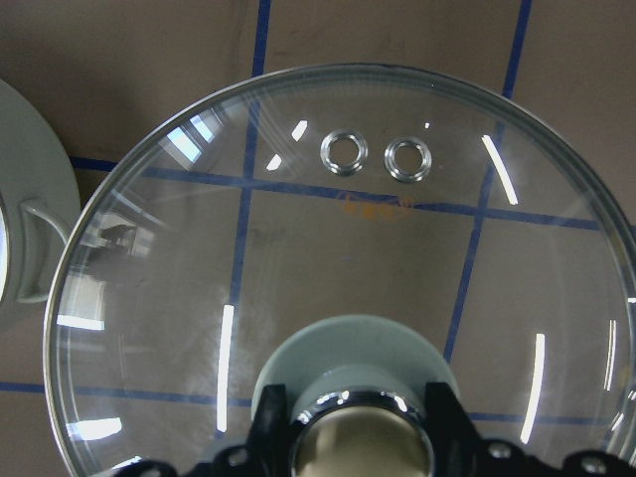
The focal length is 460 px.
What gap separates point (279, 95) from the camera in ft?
0.67

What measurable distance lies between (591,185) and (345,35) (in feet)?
0.90

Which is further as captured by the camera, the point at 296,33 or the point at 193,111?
the point at 296,33

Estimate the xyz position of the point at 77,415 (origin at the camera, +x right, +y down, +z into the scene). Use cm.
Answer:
(-10.5, 7.6, 19.4)

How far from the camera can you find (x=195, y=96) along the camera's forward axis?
1.360ft

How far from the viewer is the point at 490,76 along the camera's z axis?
0.43 meters

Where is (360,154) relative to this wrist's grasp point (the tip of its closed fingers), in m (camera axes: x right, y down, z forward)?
(0.008, -0.102, 0.076)

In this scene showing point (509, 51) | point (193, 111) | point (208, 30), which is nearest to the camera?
point (193, 111)

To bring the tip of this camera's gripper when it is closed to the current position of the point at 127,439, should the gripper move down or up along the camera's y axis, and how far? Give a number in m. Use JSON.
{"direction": "down", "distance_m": 0.031}

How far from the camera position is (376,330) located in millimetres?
163

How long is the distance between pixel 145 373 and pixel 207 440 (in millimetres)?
50

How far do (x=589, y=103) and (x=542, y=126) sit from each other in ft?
0.99

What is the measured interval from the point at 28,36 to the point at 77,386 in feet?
1.11

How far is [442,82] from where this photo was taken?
206 millimetres

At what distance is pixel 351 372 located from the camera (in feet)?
0.49

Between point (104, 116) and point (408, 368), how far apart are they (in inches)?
14.69

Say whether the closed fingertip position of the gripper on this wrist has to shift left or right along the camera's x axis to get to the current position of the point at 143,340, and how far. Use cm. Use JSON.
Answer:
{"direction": "left", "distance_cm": 9.9}

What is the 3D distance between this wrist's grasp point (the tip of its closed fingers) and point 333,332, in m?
0.03

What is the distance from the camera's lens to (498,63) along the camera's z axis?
17.03 inches

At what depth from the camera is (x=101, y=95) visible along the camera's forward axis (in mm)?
407

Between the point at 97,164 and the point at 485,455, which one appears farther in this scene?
the point at 97,164

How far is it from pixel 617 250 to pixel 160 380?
0.23 m

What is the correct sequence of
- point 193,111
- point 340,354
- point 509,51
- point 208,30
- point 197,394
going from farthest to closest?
point 509,51, point 208,30, point 197,394, point 193,111, point 340,354

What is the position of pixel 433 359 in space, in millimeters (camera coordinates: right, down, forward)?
(38, 43, 159)

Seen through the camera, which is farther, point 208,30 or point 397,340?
point 208,30

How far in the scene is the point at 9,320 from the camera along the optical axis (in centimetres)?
33.9

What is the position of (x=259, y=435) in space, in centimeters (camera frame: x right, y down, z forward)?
(-1.7, 5.3, 12.2)
